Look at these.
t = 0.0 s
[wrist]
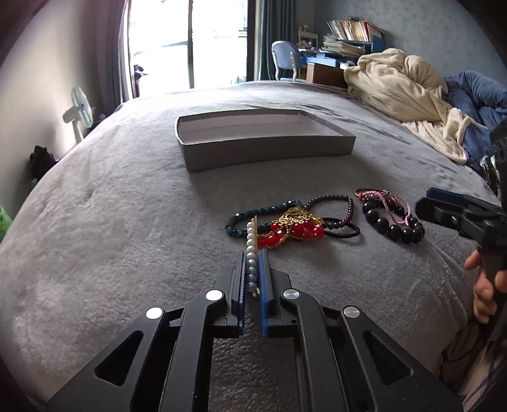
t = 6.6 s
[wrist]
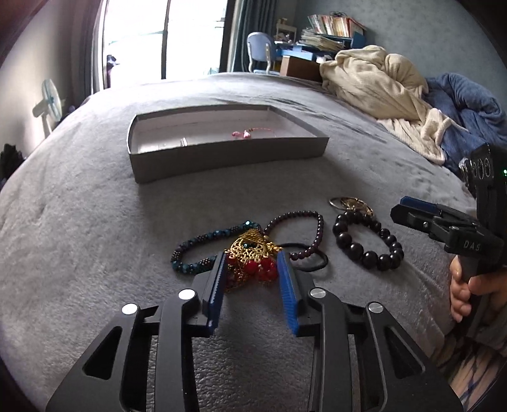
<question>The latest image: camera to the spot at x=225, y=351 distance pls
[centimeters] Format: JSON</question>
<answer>{"estimate_cm": 8.5}</answer>
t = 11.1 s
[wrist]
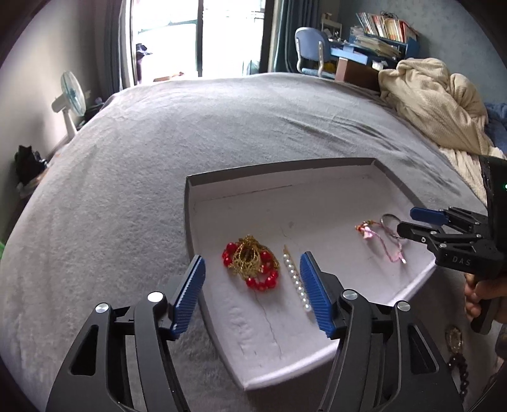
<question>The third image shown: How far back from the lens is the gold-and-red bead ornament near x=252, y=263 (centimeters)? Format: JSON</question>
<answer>{"estimate_cm": 15.8}</answer>
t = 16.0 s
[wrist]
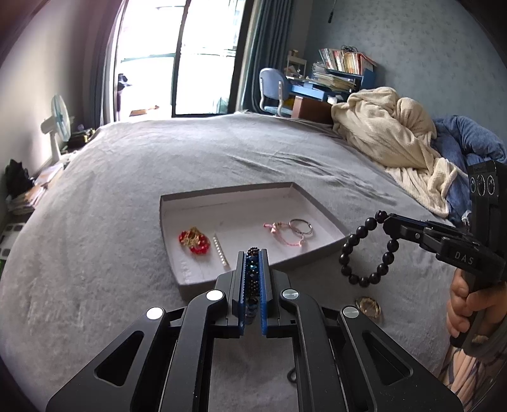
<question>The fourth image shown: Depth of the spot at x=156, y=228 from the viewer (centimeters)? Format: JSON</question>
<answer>{"estimate_cm": 30.0}</answer>
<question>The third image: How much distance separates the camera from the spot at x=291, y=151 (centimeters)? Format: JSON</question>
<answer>{"estimate_cm": 31.8}</answer>
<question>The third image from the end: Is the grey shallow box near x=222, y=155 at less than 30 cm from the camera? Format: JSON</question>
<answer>{"estimate": true}</answer>
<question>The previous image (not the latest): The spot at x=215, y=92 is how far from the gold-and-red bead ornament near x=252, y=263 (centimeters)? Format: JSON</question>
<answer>{"estimate_cm": 59.1}</answer>
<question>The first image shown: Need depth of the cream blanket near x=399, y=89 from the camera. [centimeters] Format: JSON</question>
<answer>{"estimate_cm": 67.1}</answer>
